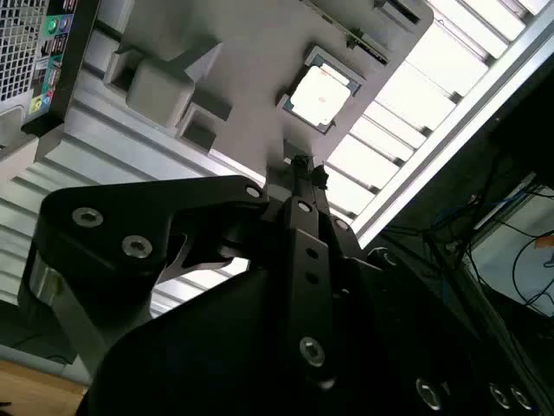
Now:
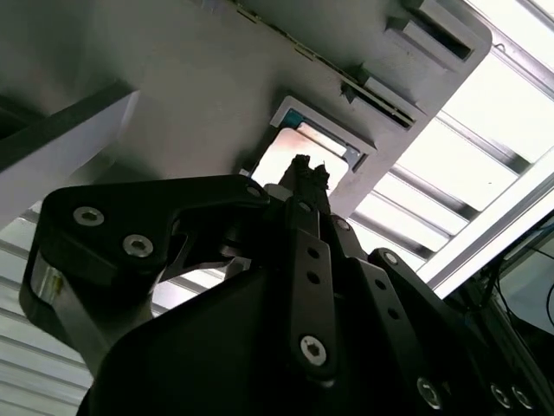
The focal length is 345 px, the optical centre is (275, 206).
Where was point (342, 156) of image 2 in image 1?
[346, 85]
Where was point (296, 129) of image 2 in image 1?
[320, 67]
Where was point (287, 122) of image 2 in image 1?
[315, 62]
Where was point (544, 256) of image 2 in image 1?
[510, 228]
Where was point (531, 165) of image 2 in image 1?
[462, 97]
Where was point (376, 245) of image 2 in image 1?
[366, 156]
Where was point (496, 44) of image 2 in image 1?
[438, 19]
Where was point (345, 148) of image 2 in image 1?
[349, 80]
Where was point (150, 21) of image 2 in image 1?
out of view
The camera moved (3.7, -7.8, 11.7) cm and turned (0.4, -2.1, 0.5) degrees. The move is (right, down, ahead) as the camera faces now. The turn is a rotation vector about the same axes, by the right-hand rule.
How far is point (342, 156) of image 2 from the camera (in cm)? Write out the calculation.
Same point in image 1: (346, 85)
Lens distortion: small
Without the rotation = (346, 85) rotated by (-0.4, 2.1, -0.5) degrees = (358, 86)
Shift in y = 86 - 156 = -70 px
Pixels from centre = 86 - 206 = -120 px
Depth = (focal length * move down - pixels from centre * move ahead) / shift = (345 * (-7.8) - (-120) * 11.7) / (-70) = (-2691 - (-1404)) / (-70) = -1287 / (-70) = 18.4 cm
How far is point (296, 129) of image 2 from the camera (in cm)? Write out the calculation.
Same point in image 1: (320, 67)
Lens distortion: small
Without the rotation = (320, 67) rotated by (-0.4, 2.1, -0.5) degrees = (332, 69)
Shift in y = 69 - 129 = -60 px
Pixels from centre = 69 - 206 = -137 px
Depth = (focal length * move down - pixels from centre * move ahead) / shift = (345 * (-7.8) - (-137) * 11.7) / (-60) = (-2691 - (-1602.9)) / (-60) = -1088.1 / (-60) = 18.1 cm
